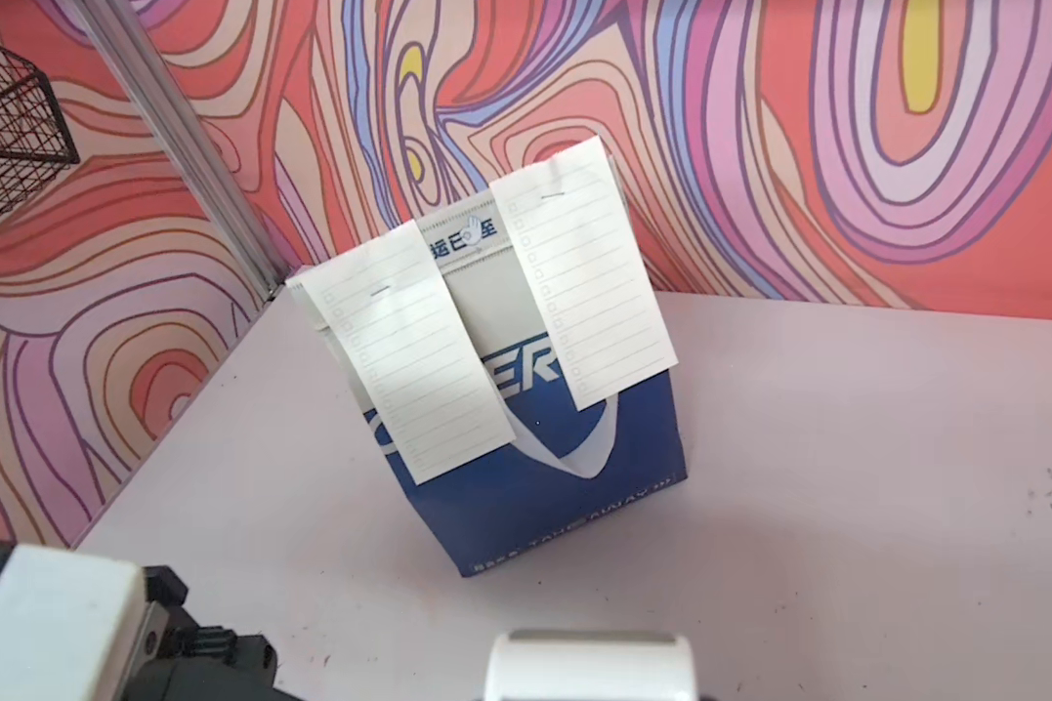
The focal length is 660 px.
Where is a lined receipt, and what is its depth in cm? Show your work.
Pixel: (561, 203)
Edge pixels: (544, 161), (632, 383)
Size in pixels = √((632 - 544)² + (383 - 161)²) = 239 px
Physical size ≈ 13.9 cm
Depth = focal length × physical size / size in pixels = 660 × 13.9 / 239 = 38.4 cm
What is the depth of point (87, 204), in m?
0.662
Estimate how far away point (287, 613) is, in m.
0.537
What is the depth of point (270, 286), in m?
0.863
